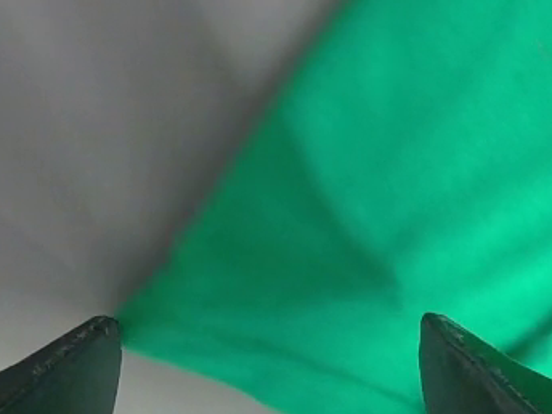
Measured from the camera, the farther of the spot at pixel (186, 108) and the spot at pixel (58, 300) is the spot at pixel (58, 300).
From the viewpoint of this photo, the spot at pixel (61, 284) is 6 inches away.
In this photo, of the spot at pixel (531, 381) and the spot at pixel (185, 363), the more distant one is the spot at pixel (185, 363).
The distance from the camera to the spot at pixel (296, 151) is 5 inches.
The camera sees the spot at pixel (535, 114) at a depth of 5 inches.
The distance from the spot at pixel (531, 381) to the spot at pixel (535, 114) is 2 inches.
